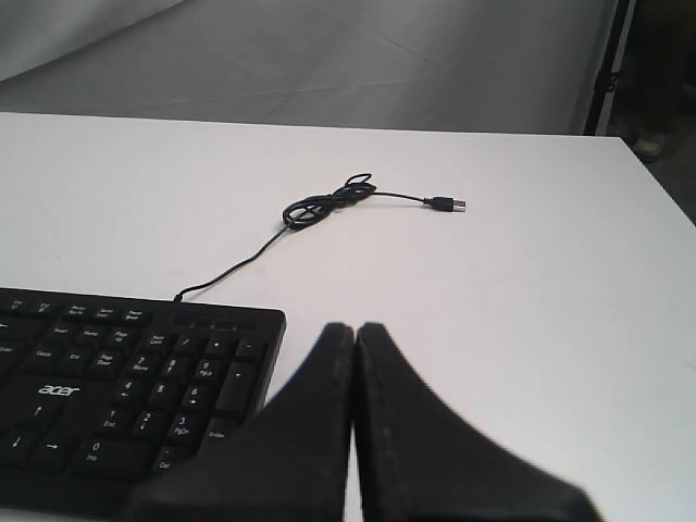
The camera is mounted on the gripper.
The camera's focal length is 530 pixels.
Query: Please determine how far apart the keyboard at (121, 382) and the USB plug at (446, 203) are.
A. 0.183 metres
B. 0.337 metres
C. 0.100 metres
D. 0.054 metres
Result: B. 0.337 metres
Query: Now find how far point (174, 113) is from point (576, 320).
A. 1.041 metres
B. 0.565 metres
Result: A. 1.041 metres
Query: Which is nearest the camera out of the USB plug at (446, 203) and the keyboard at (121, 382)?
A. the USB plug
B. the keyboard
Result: B. the keyboard
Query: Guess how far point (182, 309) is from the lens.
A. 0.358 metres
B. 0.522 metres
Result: A. 0.358 metres
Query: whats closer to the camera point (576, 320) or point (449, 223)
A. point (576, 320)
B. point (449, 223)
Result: A. point (576, 320)
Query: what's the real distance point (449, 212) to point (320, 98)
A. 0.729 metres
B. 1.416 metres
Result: A. 0.729 metres
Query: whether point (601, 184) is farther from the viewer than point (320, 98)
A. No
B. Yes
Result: A. No
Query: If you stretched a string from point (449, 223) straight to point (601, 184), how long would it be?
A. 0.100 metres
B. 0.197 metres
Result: B. 0.197 metres
